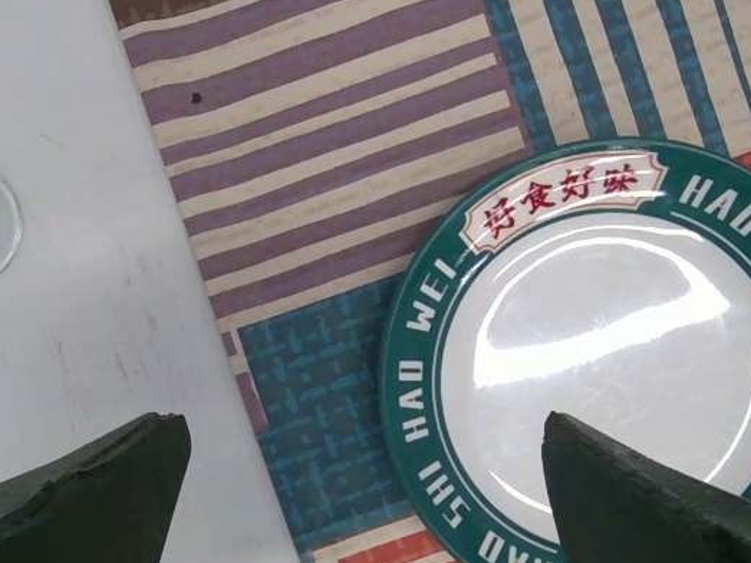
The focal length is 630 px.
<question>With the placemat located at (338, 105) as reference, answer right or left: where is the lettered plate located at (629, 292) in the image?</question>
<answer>right</answer>
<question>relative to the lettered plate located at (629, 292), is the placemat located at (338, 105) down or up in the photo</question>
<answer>up</answer>
